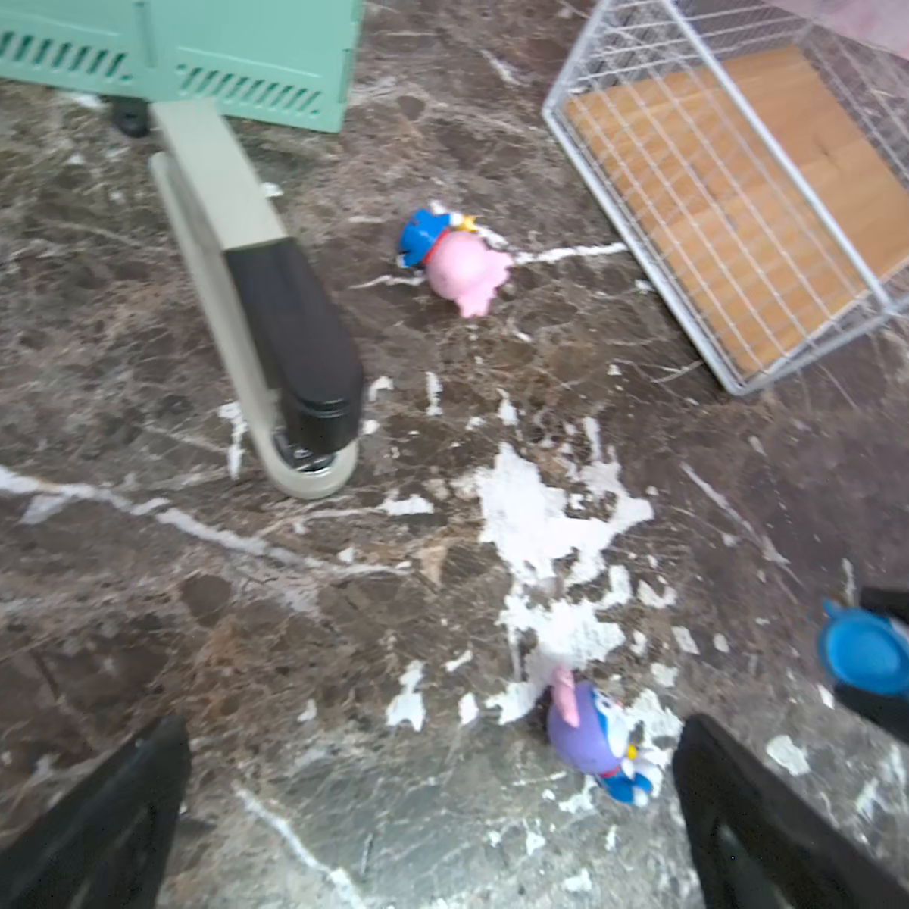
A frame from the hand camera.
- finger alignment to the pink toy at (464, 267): 0.015 m to the right / 0.054 m up
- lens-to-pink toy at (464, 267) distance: 0.228 m
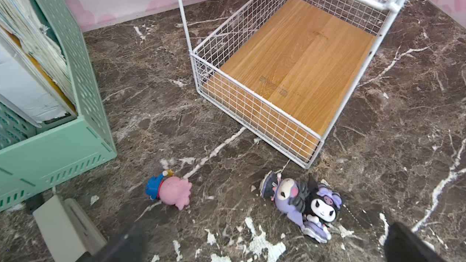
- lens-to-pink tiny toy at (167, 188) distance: 0.284 m
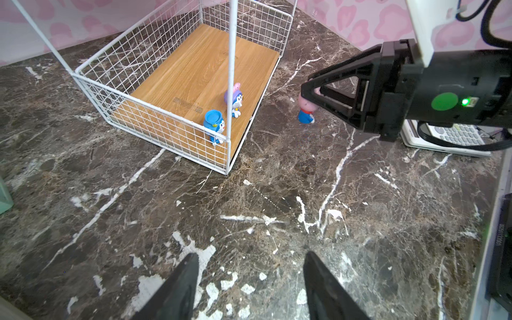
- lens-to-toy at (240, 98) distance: 0.268 m
